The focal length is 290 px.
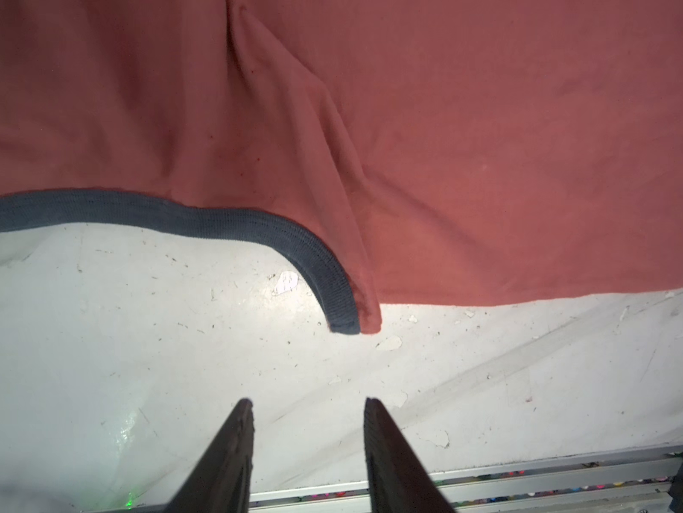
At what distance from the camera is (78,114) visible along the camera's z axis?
12.8cm

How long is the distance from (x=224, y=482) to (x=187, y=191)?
0.132 m

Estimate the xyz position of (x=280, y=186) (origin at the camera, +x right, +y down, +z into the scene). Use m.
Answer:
(-0.035, -0.037, 0.159)

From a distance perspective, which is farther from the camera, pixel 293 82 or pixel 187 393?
pixel 187 393

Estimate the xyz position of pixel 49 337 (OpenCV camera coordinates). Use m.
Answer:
(-0.185, 0.048, 0.164)

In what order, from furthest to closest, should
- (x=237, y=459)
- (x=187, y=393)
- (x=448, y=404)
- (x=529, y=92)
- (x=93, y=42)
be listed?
(x=448, y=404), (x=187, y=393), (x=529, y=92), (x=93, y=42), (x=237, y=459)

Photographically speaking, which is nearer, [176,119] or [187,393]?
[176,119]

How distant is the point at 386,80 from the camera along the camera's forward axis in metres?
0.149

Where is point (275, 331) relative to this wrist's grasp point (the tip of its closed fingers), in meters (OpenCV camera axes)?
(-0.034, -0.003, 0.094)

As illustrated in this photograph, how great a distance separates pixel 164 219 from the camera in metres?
0.147

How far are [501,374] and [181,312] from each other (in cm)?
23.3

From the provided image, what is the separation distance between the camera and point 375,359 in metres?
0.208

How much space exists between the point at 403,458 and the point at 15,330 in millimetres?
234

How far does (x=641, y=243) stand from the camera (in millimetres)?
208

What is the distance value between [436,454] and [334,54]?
0.281m

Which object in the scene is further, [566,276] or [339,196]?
[566,276]

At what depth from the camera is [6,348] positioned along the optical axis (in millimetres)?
162

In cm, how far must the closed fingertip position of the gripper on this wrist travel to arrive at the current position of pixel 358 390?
12.9

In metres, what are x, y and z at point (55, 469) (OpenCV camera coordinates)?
(-0.215, 0.150, 0.197)

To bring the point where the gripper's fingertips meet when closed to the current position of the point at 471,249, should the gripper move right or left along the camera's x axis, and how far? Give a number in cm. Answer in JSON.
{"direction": "right", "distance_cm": 9.0}

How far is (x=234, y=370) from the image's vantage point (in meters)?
0.193

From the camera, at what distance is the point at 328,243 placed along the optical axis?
163 millimetres

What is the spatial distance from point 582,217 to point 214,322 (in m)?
0.239

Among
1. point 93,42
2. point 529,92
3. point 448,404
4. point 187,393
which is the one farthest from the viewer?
point 448,404

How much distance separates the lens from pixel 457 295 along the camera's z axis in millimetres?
198

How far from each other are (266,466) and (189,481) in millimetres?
201

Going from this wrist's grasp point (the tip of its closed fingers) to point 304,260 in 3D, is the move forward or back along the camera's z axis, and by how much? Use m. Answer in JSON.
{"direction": "forward", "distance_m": 0.070}
